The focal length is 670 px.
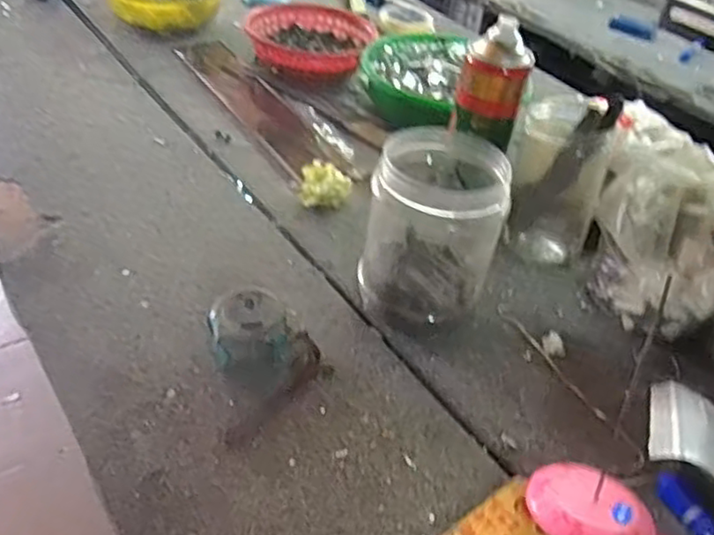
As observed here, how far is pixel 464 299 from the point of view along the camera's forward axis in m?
0.592

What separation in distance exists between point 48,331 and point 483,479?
1.251ft

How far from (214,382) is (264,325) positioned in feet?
0.201

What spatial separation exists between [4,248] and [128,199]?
0.448ft

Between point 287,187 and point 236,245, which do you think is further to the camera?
point 287,187

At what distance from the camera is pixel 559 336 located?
2.034 ft

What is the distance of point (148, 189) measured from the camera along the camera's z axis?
75.6 cm

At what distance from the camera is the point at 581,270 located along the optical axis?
0.709 m

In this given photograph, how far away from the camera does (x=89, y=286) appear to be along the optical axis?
0.622 m

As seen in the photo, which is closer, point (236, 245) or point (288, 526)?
point (288, 526)

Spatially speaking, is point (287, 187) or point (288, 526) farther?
point (287, 187)

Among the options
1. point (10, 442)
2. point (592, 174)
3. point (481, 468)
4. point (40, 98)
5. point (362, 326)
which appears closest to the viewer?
point (481, 468)

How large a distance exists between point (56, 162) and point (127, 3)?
35.5 centimetres

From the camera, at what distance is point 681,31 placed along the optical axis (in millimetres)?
1547

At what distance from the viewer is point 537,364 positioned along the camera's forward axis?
1.955 feet

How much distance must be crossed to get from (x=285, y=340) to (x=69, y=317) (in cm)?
19.2

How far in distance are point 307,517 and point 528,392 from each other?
22.0 centimetres

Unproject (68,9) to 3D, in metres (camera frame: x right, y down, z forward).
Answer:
(-0.475, -0.425, 1.115)

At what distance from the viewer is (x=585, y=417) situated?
21.73 inches

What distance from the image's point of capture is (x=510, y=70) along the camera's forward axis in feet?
2.070

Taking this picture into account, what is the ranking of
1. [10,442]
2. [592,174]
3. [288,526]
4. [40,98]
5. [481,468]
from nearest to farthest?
[288,526], [481,468], [592,174], [40,98], [10,442]

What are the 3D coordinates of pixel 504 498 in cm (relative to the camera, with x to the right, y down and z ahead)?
(10.6, 16.6, 47.8)

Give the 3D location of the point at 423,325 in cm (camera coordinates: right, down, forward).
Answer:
(6.1, 5.3, 61.3)
